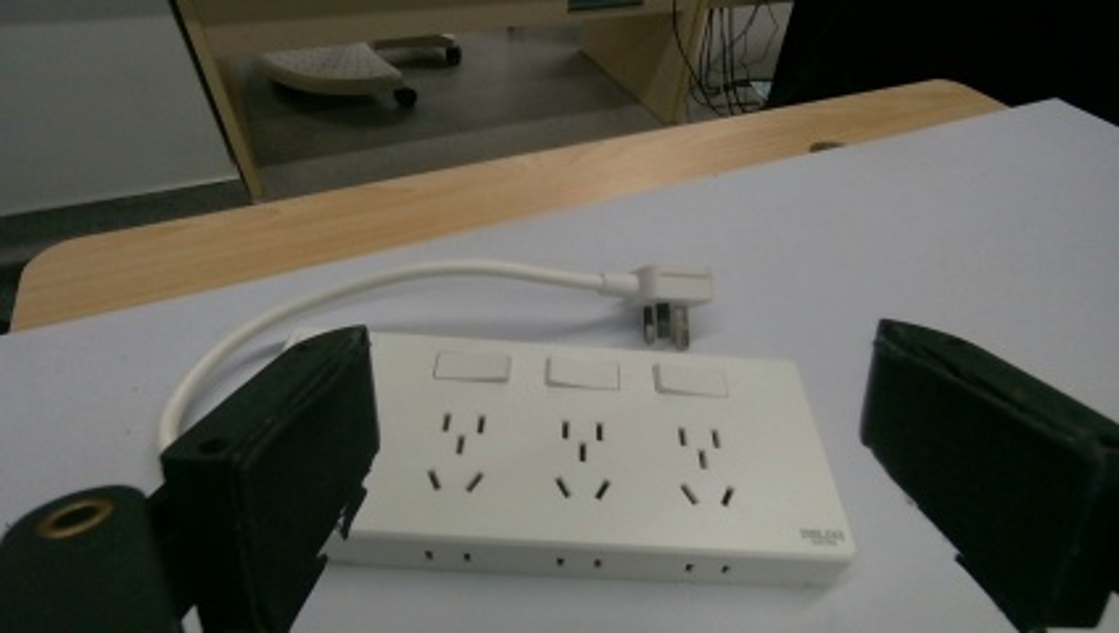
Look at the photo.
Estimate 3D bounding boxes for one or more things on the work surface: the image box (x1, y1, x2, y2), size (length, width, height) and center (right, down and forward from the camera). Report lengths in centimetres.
- white power strip: [327, 335, 855, 583], [17.3, 8.5, 2.7], [1.2, 5.4, 22.0] cm

